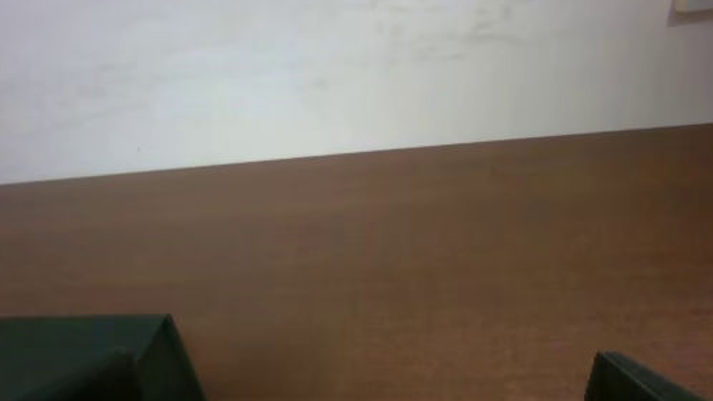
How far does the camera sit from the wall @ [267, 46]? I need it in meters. 0.576
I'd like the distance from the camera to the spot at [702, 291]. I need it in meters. 0.334
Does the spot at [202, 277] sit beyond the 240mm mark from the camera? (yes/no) yes
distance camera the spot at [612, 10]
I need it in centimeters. 53.5
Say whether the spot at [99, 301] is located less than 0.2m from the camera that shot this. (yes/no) no
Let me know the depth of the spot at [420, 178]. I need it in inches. 21.3
